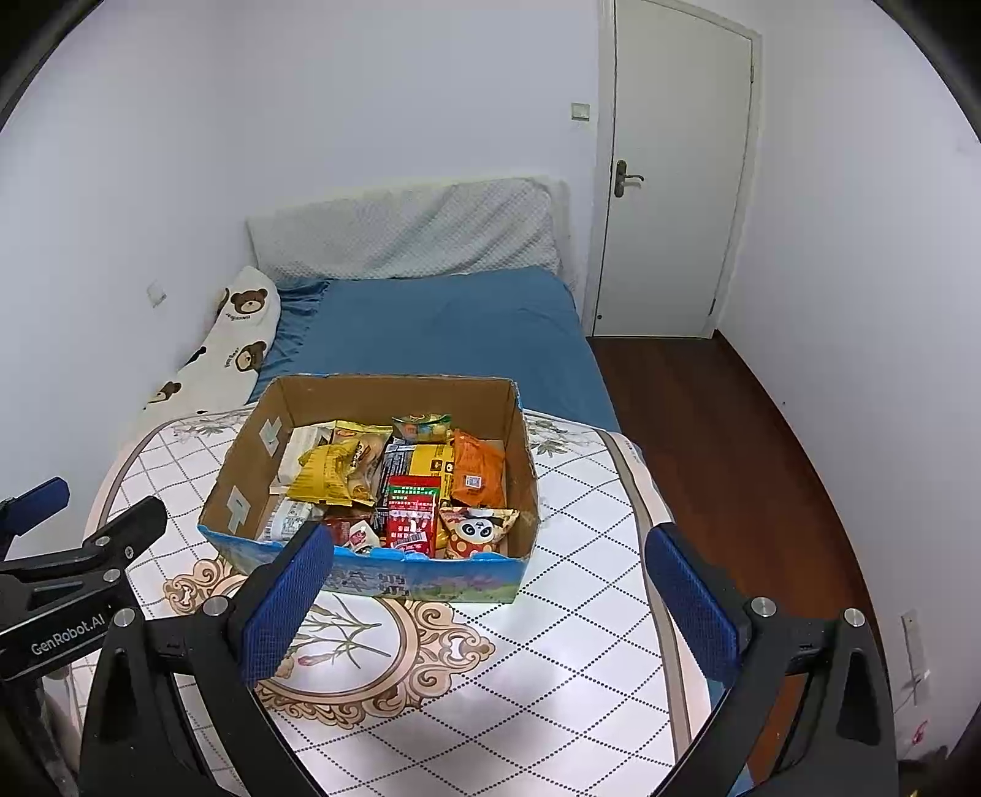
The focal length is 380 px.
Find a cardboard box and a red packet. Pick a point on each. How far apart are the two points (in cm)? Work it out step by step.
Cardboard box: at (485, 408), depth ≈ 49.0 cm
Red packet: at (414, 496), depth ≈ 39.5 cm
Difference in the image plane ≈ 12.3 cm
Depth difference = 49.0 − 39.5 = 9.5 cm
Distance = √(difference in the image plane² + depth difference²) = √(12.3² + 9.5²) = 15.5 cm
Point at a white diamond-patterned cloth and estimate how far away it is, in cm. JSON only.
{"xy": [577, 698], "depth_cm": 27.2}
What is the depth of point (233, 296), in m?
1.24
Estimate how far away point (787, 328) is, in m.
1.37
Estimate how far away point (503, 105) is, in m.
1.17
